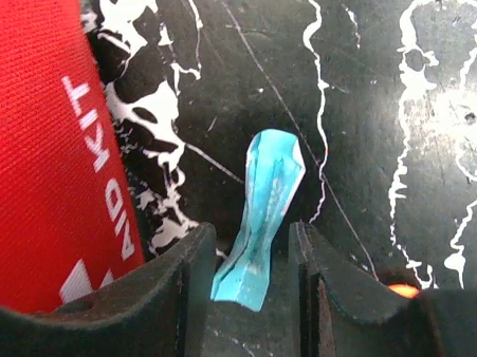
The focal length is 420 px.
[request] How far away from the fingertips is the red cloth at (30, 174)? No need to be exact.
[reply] 8 centimeters
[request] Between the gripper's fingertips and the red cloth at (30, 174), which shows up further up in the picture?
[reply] the red cloth at (30, 174)
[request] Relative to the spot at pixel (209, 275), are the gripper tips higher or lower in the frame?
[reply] higher
